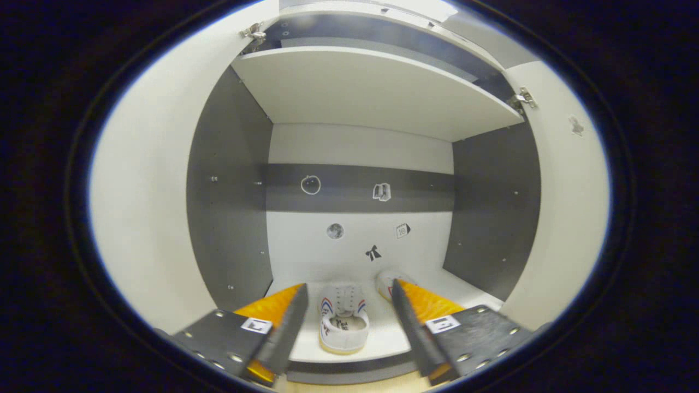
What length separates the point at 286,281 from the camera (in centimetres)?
60.3
